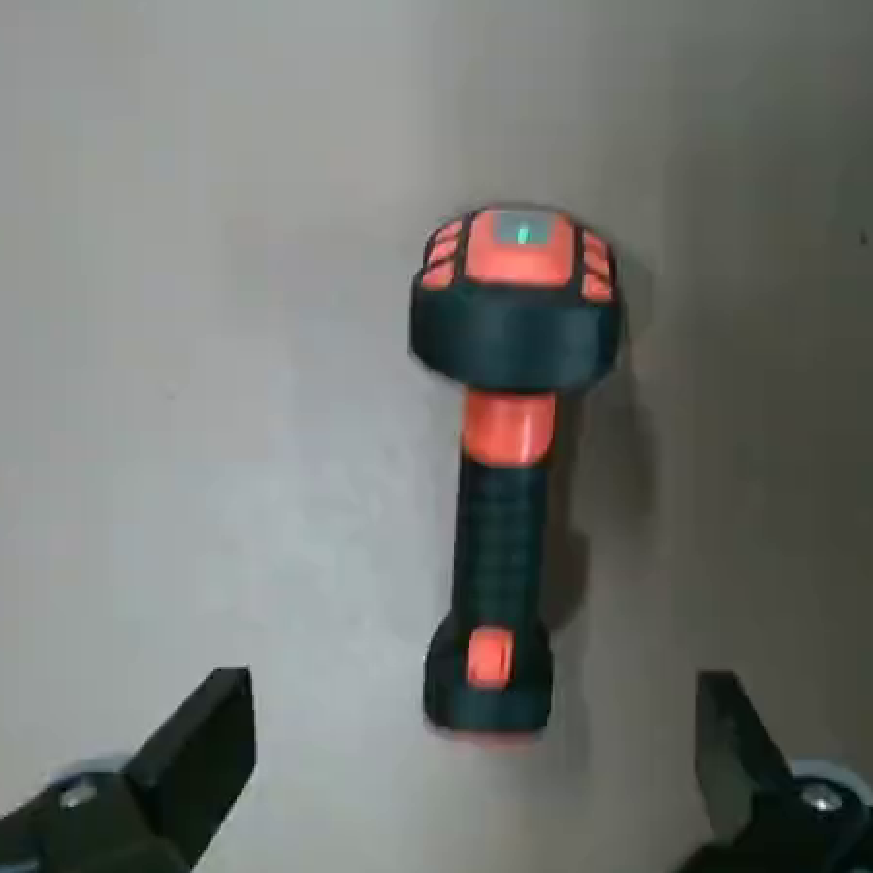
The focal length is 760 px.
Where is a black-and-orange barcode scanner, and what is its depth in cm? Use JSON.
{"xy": [513, 286], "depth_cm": 23.8}
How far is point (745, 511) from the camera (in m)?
0.326
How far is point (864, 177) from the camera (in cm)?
30.9
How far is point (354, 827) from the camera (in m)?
0.344
